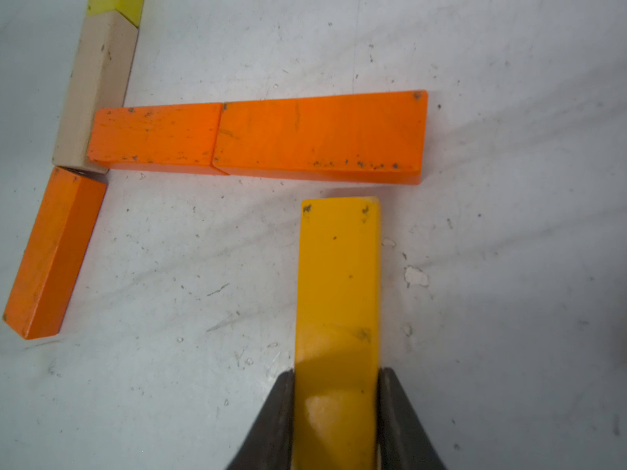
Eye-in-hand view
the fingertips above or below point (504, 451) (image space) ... above
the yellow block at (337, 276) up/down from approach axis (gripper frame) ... 38 millimeters up
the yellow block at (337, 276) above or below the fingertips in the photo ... above
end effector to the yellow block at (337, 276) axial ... 8 millimeters
